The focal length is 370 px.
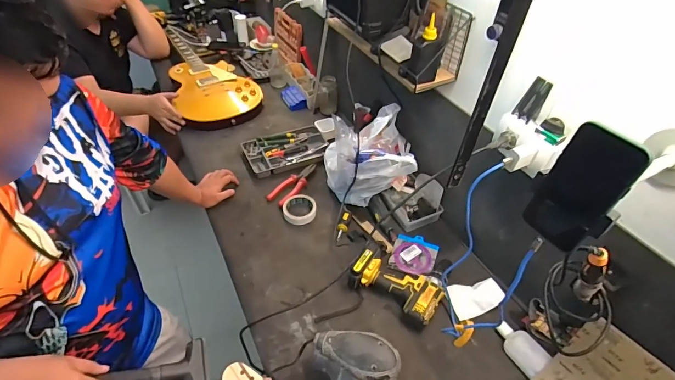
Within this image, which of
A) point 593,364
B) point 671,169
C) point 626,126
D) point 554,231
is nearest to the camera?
point 554,231

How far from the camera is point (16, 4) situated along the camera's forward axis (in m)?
0.379

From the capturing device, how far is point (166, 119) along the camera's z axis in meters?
1.322

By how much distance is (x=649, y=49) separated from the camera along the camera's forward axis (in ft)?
1.788

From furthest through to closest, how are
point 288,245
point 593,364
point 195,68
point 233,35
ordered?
1. point 233,35
2. point 195,68
3. point 288,245
4. point 593,364

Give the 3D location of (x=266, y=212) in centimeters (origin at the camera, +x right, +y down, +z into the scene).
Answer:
(-20.3, 6.6, 106.0)

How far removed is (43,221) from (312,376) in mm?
542

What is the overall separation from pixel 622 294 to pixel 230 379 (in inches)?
28.61

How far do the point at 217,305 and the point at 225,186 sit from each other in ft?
2.470

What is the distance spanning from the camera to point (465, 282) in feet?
3.121

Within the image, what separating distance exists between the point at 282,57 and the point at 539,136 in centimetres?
131.4

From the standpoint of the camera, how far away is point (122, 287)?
26.88 inches

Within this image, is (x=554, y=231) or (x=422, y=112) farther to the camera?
(x=422, y=112)

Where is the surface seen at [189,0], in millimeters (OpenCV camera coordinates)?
(-845, -1076, 2094)

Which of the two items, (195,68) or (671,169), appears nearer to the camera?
(671,169)

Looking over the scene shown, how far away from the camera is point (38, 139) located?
1.669 ft

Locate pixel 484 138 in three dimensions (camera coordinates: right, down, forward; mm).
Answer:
(310, -108, 776)

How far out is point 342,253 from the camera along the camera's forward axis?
37.15 inches

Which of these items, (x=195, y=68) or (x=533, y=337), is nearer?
(x=533, y=337)

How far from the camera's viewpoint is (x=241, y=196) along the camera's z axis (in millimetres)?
1109

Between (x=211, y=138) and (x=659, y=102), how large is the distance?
4.000 ft

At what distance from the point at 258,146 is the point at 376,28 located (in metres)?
0.559

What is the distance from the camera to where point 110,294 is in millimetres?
650
